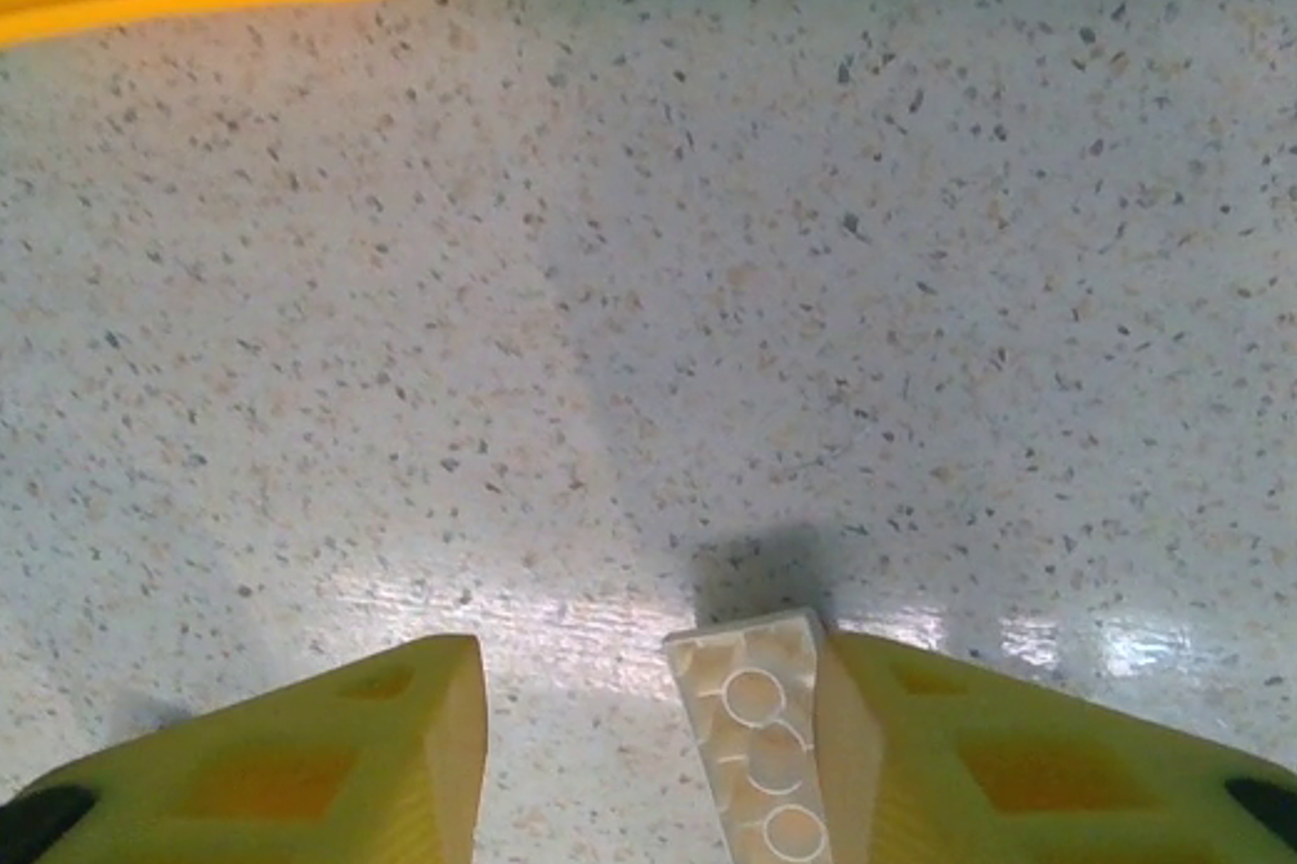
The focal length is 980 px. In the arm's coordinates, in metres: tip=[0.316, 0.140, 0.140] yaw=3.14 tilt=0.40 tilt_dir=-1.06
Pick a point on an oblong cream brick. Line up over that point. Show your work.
Oblong cream brick: at (758, 773)
Going straight down, the gripper lands at: (763, 411)
Offset right in the image ≈ 0.001 m
Offset up in the image ≈ -0.076 m
Image right, in the arm's axes = (cos(yaw), sin(yaw)) = (cos(3.14), sin(3.14)) = (-1.000, 0.002)
Image up, in the arm's axes = (-sin(yaw), cos(yaw)) = (-0.002, -1.000)
Move = offset right × image right + offset up × image up = 0.001 × (-1.000, 0.002) + (-0.076) × (-0.002, -1.000) = (-0.001, 0.076) m
Target = tip + move = (0.316, 0.140) + (-0.001, 0.076) = (0.315, 0.216) m
Length of the move = √((-0.001)² + 0.076²) = 0.076 m
Already lined up (within 0.02 m)? 0.076 ≥ 0.02, so no
